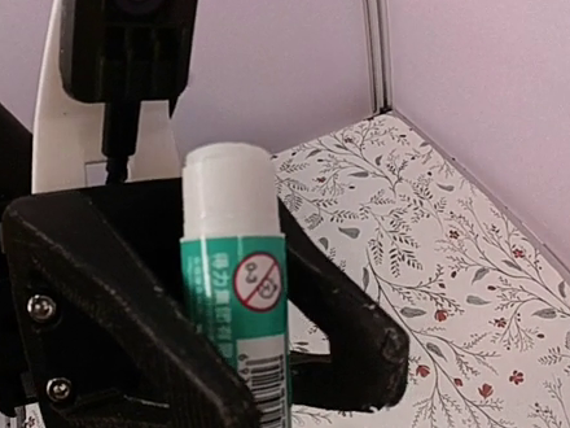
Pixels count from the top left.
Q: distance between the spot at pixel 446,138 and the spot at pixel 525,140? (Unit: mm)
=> Best guess: 183 millimetres.
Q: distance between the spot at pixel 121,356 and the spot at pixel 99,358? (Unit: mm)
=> Best guess: 6 millimetres.
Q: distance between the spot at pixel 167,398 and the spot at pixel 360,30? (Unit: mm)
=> Best guess: 768 millimetres.
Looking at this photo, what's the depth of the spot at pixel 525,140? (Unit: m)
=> The spot at pixel 525,140 sits about 0.52 metres away.
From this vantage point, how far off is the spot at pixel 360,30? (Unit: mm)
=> Looks like 728 millimetres.
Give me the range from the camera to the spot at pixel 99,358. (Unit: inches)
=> Approximately 4 inches.
